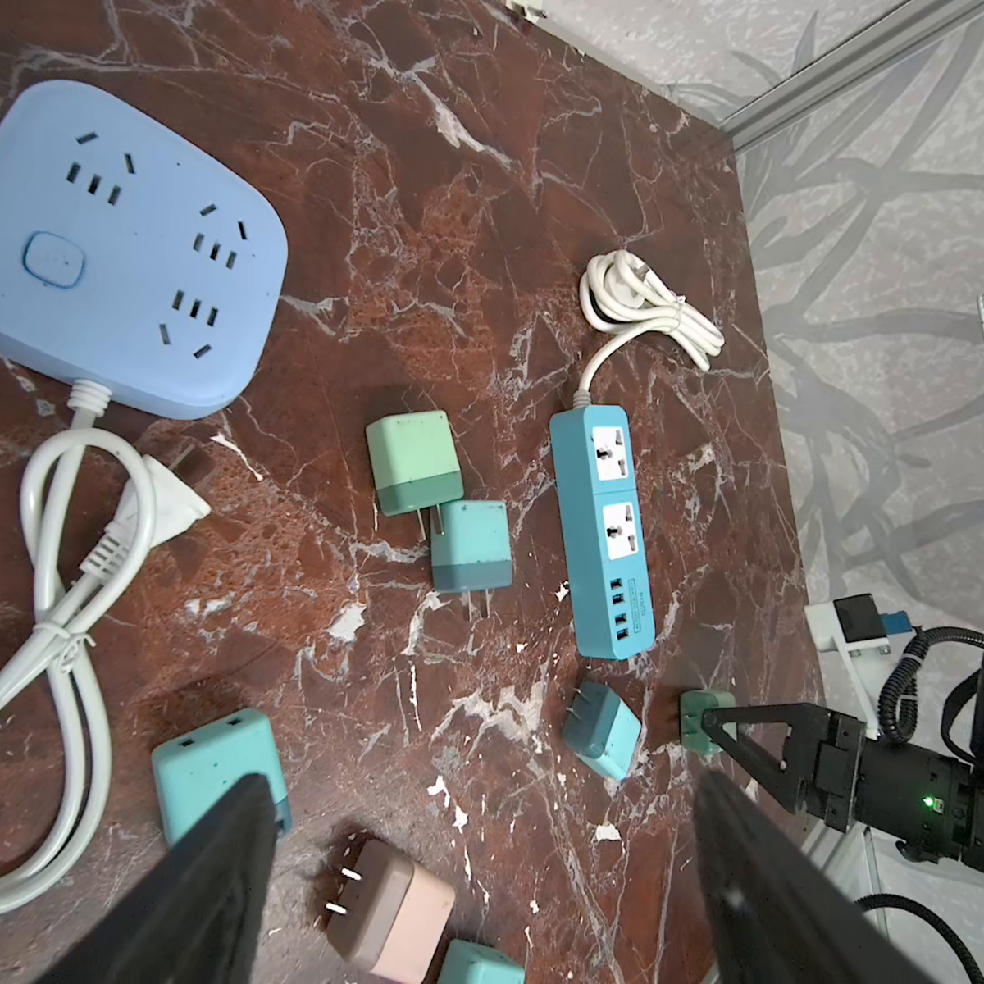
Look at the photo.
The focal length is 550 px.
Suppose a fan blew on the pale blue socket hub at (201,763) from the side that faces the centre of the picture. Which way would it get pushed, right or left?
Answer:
left
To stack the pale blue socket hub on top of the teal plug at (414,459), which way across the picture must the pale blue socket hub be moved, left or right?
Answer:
right
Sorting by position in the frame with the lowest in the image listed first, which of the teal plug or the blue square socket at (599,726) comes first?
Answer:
the blue square socket
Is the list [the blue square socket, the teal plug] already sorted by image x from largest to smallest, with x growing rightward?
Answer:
yes
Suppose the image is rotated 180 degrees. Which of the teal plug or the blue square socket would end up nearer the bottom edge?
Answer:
the teal plug
